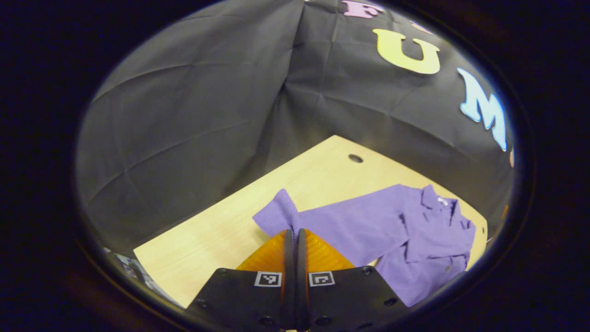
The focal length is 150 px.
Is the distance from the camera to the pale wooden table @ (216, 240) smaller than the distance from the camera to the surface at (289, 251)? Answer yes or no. No.
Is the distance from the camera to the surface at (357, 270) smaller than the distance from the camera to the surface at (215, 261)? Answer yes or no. Yes.
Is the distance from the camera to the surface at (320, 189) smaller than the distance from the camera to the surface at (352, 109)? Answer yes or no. Yes.
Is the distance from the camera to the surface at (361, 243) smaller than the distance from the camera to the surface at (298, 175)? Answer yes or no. Yes.
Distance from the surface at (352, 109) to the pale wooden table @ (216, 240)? Roughly 716 millimetres.
